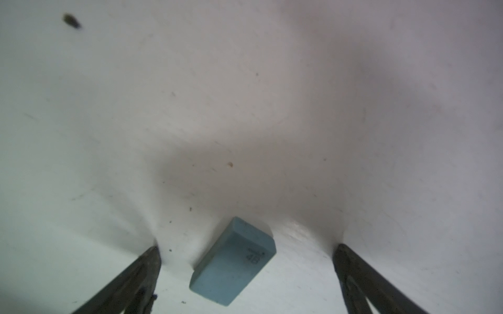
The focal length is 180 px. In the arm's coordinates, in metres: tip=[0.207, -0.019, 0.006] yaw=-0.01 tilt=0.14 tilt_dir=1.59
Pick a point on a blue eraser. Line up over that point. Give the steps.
Blue eraser: at (234, 260)
Spot straight below the gripper: (249, 254)
Gap right in the picture: about -0.007 m
Gap up in the picture: about 0.007 m, ignoring height (the point only appears below the landing spot because of the viewpoint)
Picture right, in the arm's axes = (cos(yaw), sin(yaw)) = (cos(-0.01), sin(-0.01)) = (1.000, -0.010)
Picture up, in the arm's axes = (-sin(yaw), cos(yaw)) = (0.010, 1.000)
Move = gap right * picture right + gap up * picture up = -0.007 * (1.000, -0.010) + 0.007 * (0.010, 1.000) = (-0.007, 0.007) m
Goal = tip + move = (0.207, -0.019) + (-0.007, 0.007) = (0.200, -0.012) m
Distance to move = sqrt((-0.007)^2 + 0.007^2) = 0.010 m
Lined up to begin with (within 0.02 m)? 0.010 < 0.02, so yes
